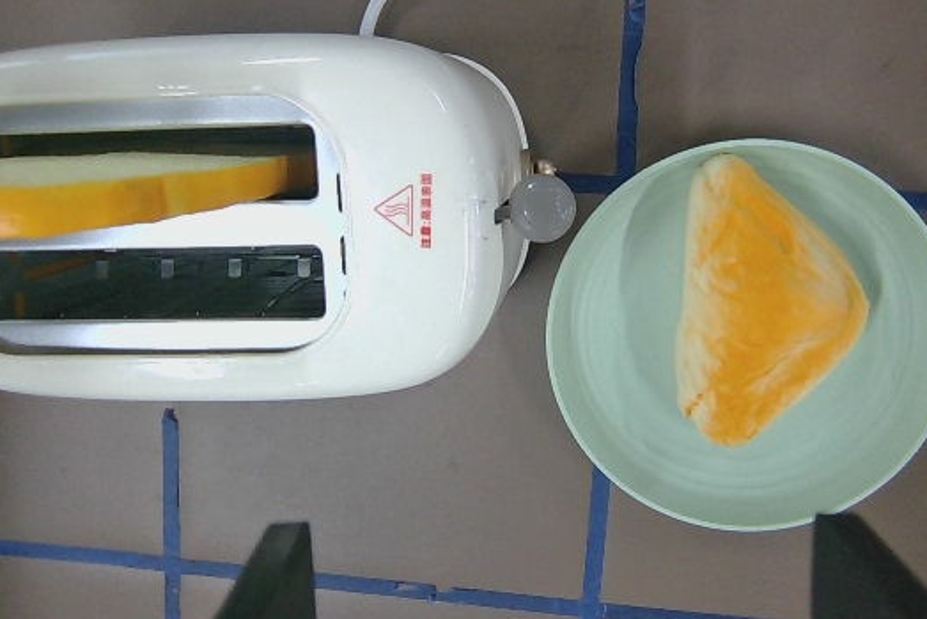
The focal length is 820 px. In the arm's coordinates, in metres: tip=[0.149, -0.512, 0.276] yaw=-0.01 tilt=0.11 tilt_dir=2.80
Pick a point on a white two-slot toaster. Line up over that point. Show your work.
White two-slot toaster: pixel (357, 282)
Going straight down, the gripper lands at: (573, 310)
Gap right in the picture ≈ -0.071 m
Gap up in the picture ≈ 0.034 m
Picture right, in the arm's axes = (cos(yaw), sin(yaw)) = (cos(-0.01), sin(-0.01)) = (1.000, -0.010)
Picture up, in the arm's axes = (-sin(yaw), cos(yaw)) = (0.010, 1.000)
Move = gap right × picture right + gap up × picture up = -0.071 × (1.000, -0.010) + 0.034 × (0.010, 1.000) = (-0.071, 0.035) m
Goal = tip + move = (0.149, -0.512) + (-0.071, 0.035) = (0.078, -0.477) m
Length of the move = √((-0.071)² + 0.035²) = 0.079 m
Lined up before moving (within 0.02 m)? 0.079 ≥ 0.02, so no
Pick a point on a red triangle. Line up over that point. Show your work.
Red triangle: pixel (396, 210)
Going straight down, the gripper lands at: (573, 310)
Gap right in the picture ≈ -0.057 m
Gap up in the picture ≈ 0.058 m
Picture right, in the arm's axes = (cos(yaw), sin(yaw)) = (cos(-0.01), sin(-0.01)) = (1.000, -0.010)
Picture up, in the arm's axes = (-sin(yaw), cos(yaw)) = (0.010, 1.000)
Move = gap right × picture right + gap up × picture up = -0.057 × (1.000, -0.010) + 0.058 × (0.010, 1.000) = (-0.056, 0.059) m
Goal = tip + move = (0.149, -0.512) + (-0.056, 0.059) = (0.093, -0.453) m
Length of the move = √((-0.056)² + 0.059²) = 0.081 m
Lined up before moving (within 0.02 m)? 0.081 ≥ 0.02, so no
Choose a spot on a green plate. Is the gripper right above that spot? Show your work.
Green plate: pixel (841, 442)
Going straight down, the gripper lands at: (573, 310)
Gap right in the picture ≈ 0.135 m
Gap up in the picture ≈ -0.070 m
Picture right, in the arm's axes = (cos(yaw), sin(yaw)) = (cos(-0.01), sin(-0.01)) = (1.000, -0.010)
Picture up, in the arm's axes = (-sin(yaw), cos(yaw)) = (0.010, 1.000)
Move = gap right × picture right + gap up × picture up = 0.135 × (1.000, -0.010) + (-0.070) × (0.010, 1.000) = (0.134, -0.071) m
Goal = tip + move = (0.149, -0.512) + (0.134, -0.071) = (0.283, -0.583) m
Length of the move = √(0.134² + (-0.071)²) = 0.152 m
Lined up (within 0.02 m)? 0.152 ≥ 0.02, so no
